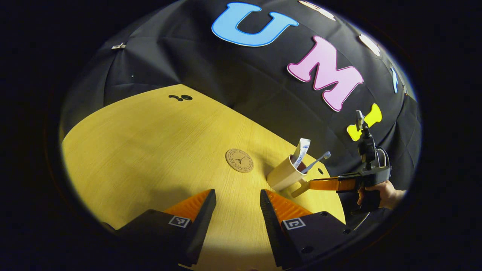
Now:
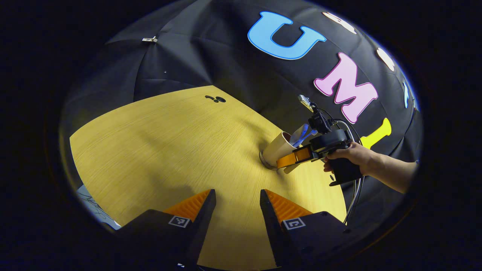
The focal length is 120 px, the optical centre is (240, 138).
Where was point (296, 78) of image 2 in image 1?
[267, 66]
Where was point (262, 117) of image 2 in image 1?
[235, 113]
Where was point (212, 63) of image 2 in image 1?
[178, 61]
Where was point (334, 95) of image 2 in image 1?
[313, 81]
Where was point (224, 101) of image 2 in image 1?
[191, 98]
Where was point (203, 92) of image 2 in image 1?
[170, 91]
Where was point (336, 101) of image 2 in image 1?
[316, 87]
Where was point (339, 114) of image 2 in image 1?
[321, 102]
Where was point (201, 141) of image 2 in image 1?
[154, 144]
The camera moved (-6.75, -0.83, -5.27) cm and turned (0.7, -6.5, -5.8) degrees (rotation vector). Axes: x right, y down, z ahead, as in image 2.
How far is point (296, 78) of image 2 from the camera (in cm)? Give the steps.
In image 1: (267, 66)
Lens distortion: too large to triangulate
Depth ≈ 45.8 cm
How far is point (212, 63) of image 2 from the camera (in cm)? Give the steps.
In image 1: (178, 61)
Lens distortion: too large to triangulate
Depth ≈ 52.9 cm
